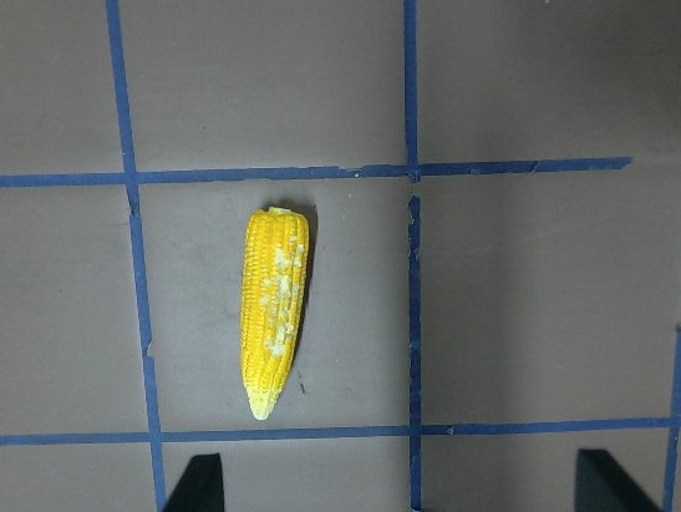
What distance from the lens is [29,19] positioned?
470mm

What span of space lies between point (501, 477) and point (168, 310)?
346mm

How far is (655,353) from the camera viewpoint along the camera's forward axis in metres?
0.517

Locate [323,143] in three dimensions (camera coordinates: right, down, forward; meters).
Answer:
(-0.015, -0.094, 0.487)

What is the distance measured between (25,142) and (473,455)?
0.484 meters

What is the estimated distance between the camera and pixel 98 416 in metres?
0.536

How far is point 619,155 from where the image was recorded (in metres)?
0.485

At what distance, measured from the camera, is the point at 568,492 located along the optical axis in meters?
0.545

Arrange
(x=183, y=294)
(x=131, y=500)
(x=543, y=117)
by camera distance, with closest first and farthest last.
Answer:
(x=543, y=117) < (x=183, y=294) < (x=131, y=500)

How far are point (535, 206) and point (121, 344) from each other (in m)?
0.386

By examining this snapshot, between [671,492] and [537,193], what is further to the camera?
[671,492]

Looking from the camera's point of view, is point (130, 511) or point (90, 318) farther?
point (130, 511)

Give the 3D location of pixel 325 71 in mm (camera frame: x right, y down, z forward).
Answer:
(-12, -151, 475)

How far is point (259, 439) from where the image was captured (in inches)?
21.22

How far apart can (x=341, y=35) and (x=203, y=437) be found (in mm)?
378

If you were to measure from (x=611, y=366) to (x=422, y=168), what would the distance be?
0.251 meters

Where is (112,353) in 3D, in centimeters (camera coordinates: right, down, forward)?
(-20.6, 8.8, 52.5)

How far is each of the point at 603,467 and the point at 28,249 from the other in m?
0.505

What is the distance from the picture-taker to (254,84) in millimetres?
478

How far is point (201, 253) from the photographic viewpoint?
0.507 meters

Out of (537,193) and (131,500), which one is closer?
(537,193)

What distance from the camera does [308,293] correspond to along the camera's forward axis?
0.512 metres

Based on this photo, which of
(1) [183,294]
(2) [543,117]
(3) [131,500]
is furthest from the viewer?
(3) [131,500]
